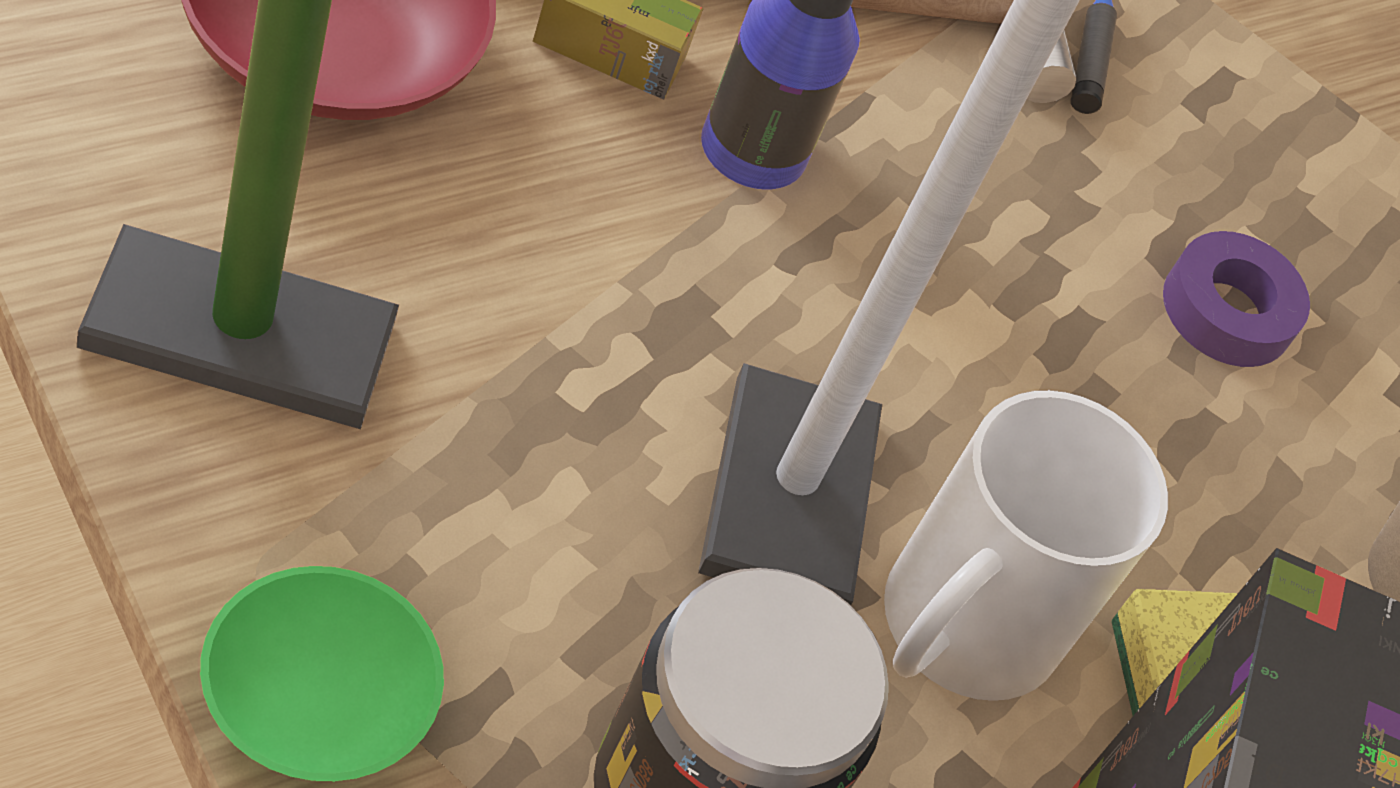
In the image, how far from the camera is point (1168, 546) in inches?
40.19

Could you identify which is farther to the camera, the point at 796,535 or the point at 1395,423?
the point at 1395,423

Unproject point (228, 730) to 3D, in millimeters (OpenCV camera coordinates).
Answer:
(-167, 119, 842)

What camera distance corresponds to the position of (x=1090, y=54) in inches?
45.93

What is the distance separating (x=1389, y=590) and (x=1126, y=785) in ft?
0.763

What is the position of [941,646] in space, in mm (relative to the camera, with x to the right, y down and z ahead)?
(94, 98, 927)

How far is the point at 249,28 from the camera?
1.053m

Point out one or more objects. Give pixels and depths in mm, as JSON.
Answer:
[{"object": "bowl", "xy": [322, 673], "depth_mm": 880}]

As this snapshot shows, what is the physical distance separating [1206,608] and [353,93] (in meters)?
0.427

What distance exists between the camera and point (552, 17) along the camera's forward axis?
1.081 meters

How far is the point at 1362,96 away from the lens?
1.223 m

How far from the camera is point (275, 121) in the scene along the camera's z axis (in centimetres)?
84.0

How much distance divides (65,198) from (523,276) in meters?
0.192

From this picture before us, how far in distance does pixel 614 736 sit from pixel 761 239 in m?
0.289

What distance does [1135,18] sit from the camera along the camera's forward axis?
1213mm

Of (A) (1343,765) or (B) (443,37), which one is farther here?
(B) (443,37)

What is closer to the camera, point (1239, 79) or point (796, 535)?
point (796, 535)

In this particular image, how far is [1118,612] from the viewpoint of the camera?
3.226 ft
